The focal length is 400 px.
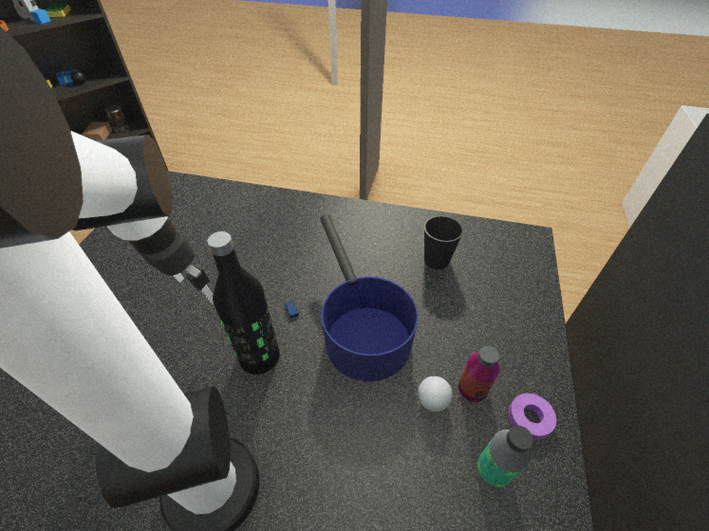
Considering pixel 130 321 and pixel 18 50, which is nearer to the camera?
pixel 18 50

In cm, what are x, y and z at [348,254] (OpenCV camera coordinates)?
(-1.2, -2.6, 93.5)

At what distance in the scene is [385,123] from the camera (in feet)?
8.780

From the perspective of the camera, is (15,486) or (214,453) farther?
(15,486)

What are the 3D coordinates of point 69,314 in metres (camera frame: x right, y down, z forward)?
(-0.176, 0.030, 0.250)

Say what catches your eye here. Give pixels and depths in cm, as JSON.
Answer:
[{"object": "cup", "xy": [439, 248], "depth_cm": 84.4}, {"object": "bottle", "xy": [479, 375], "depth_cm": 63.2}]

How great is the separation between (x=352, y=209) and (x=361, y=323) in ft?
1.193

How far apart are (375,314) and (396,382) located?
151 mm

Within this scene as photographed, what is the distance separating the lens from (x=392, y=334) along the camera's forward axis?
2.564ft

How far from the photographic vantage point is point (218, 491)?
1.729 ft

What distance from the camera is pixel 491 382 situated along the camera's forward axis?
64.2 centimetres

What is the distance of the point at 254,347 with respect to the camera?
66.6 centimetres

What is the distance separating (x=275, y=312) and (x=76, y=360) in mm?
556

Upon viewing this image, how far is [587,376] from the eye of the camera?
1040 mm

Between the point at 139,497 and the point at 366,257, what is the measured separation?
627 millimetres

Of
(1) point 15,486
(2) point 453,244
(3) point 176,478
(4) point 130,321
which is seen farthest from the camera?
(2) point 453,244

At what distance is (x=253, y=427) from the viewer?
0.664m

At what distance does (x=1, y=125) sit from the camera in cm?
17.7
